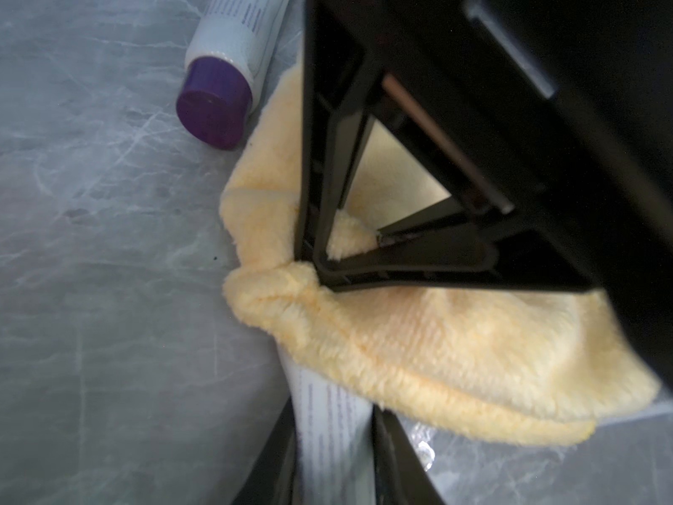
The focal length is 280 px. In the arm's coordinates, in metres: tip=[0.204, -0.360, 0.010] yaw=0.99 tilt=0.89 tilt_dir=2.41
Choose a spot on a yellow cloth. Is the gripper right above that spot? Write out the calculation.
Yellow cloth: at (445, 349)
Spot straight below the gripper: (341, 408)
Offset right in the image ≈ 0.023 m
Offset up in the image ≈ 0.015 m
Image right, in the arm's axes = (cos(yaw), sin(yaw)) = (cos(0.99), sin(0.99)) = (0.549, 0.836)
Image up, in the arm's axes = (-sin(yaw), cos(yaw)) = (-0.836, 0.549)
Move = offset right × image right + offset up × image up = 0.023 × (0.549, 0.836) + 0.015 × (-0.836, 0.549) = (0.000, 0.027) m
Target = tip + move = (0.204, -0.360) + (0.000, 0.027) = (0.204, -0.333) m
Length of the move = √(0.000² + 0.027²) = 0.027 m
Lined up (within 0.02 m)? 0.027 ≥ 0.02, so no
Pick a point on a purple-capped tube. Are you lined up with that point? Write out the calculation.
Purple-capped tube: at (215, 101)
Spot straight below the gripper: (341, 408)
Offset right in the image ≈ -0.053 m
Offset up in the image ≈ 0.101 m
Image right, in the arm's axes = (cos(yaw), sin(yaw)) = (cos(0.99), sin(0.99)) = (0.549, 0.836)
Image up, in the arm's axes = (-sin(yaw), cos(yaw)) = (-0.836, 0.549)
Move = offset right × image right + offset up × image up = -0.053 × (0.549, 0.836) + 0.101 × (-0.836, 0.549) = (-0.114, 0.011) m
Target = tip + move = (0.204, -0.360) + (-0.114, 0.011) = (0.090, -0.349) m
Length of the move = √((-0.114)² + 0.011²) = 0.115 m
Lined up (within 0.02 m)? 0.115 ≥ 0.02, so no
